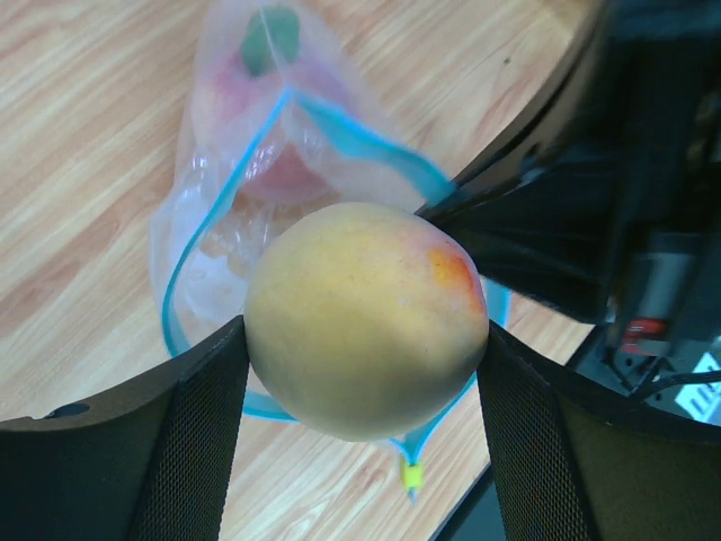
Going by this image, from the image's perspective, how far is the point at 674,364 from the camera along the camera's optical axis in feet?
1.100

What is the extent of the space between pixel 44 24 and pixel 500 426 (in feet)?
0.883

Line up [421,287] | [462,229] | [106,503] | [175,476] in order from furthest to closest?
[462,229] → [421,287] → [175,476] → [106,503]

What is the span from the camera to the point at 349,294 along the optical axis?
0.112 meters

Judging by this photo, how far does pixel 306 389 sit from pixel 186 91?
18.9cm

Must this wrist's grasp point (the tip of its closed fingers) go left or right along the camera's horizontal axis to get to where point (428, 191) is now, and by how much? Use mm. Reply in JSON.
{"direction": "right", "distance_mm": 22}

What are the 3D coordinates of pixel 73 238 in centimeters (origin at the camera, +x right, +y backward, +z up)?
(-14.7, -21.7, 1.8)

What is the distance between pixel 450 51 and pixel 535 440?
256 millimetres

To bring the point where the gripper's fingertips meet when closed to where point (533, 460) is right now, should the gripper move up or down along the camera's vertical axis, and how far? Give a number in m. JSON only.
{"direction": "down", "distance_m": 0.021}

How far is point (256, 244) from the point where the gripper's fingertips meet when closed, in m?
0.115

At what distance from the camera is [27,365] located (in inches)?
8.33

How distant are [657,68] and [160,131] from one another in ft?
0.733

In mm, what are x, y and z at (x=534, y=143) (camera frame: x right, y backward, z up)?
(43, -114, 34)

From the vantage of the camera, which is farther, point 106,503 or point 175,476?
point 175,476

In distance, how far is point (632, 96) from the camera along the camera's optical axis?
3.32 inches

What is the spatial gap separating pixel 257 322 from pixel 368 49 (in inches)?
8.08

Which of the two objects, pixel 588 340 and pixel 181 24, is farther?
pixel 588 340

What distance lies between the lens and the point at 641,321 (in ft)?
0.390

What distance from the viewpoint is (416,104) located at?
0.893ft

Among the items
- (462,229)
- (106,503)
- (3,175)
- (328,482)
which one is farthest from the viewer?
(328,482)

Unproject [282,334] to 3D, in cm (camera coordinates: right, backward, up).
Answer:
(-2.3, -11.8, -1.6)

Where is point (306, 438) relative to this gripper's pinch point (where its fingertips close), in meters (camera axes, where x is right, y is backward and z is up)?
(-0.034, -0.105, -0.075)

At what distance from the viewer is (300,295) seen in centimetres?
11.5

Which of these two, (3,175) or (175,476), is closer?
(175,476)

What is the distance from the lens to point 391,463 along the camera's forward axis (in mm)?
271

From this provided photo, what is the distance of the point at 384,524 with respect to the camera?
27.0cm

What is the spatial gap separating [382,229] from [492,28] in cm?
23.9
